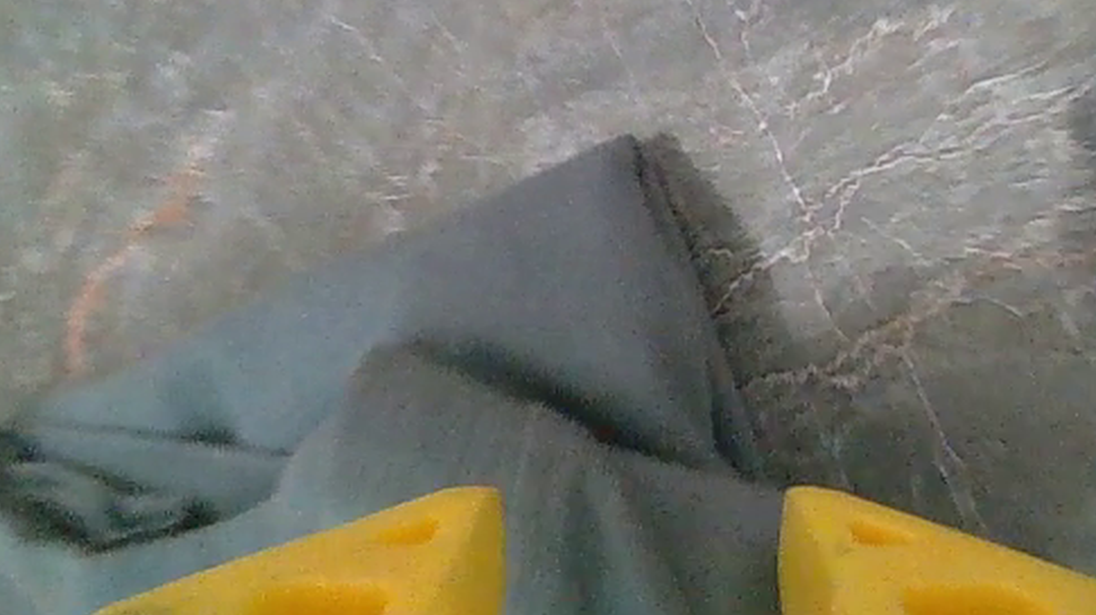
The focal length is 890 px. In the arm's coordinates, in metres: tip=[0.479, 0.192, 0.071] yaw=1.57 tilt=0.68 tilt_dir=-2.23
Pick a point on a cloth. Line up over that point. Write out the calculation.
Cloth: pixel (520, 349)
Going straight down, the gripper lands at: (805, 418)
Error right in the picture ≈ -0.038 m
Error up in the picture ≈ 0.009 m
Picture right, in the arm's axes = (cos(yaw), sin(yaw)) = (cos(1.57), sin(1.57)) = (0.001, 1.000)
Picture up, in the arm's axes = (-sin(yaw), cos(yaw)) = (-1.000, 0.001)
Move = error right × picture right + error up × picture up = -0.038 × (0.001, 1.000) + 0.009 × (-1.000, 0.001) = (-0.009, -0.038) m
Target = tip + move = (0.479, 0.192) + (-0.009, -0.038) = (0.470, 0.154) m
Distance to move = √((-0.009)² + (-0.038)²) = 0.039 m
Lined up to begin with (within 0.02 m)? 0.039 ≥ 0.02, so no
